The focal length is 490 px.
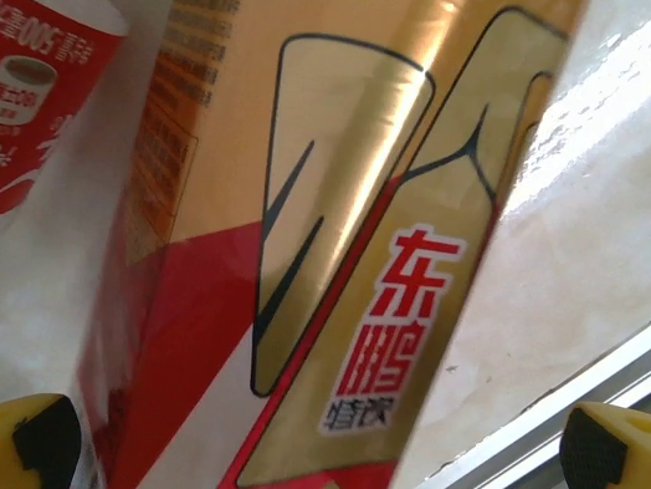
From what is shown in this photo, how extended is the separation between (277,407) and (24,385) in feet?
0.41

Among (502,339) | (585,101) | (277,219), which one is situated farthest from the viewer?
(502,339)

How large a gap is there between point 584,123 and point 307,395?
4.16 inches

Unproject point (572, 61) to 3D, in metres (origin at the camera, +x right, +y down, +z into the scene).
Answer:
(0.063, -0.046, 0.124)

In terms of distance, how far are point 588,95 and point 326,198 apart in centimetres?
9.8

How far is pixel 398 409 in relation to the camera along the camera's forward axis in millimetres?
86

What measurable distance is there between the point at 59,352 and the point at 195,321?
0.11 meters

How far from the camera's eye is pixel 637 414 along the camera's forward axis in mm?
85

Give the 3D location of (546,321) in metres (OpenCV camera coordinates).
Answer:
(0.067, 0.024, 0.150)

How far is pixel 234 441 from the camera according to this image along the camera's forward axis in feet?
0.24

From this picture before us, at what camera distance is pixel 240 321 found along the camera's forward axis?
0.07m

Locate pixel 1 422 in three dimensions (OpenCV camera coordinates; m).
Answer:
(-0.052, 0.029, 0.077)

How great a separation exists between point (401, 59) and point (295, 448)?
0.196 feet

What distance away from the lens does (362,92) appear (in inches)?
2.43

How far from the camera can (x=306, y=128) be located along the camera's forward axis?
63 mm

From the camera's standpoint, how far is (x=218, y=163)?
0.07 m

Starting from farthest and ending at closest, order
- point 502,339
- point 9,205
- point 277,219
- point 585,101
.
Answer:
1. point 502,339
2. point 585,101
3. point 9,205
4. point 277,219

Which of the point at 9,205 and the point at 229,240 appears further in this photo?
the point at 9,205

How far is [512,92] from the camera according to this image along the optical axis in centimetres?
7.0

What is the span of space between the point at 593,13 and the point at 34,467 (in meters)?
0.15

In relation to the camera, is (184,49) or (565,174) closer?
(184,49)

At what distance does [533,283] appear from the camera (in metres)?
0.15

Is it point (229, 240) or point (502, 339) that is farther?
point (502, 339)
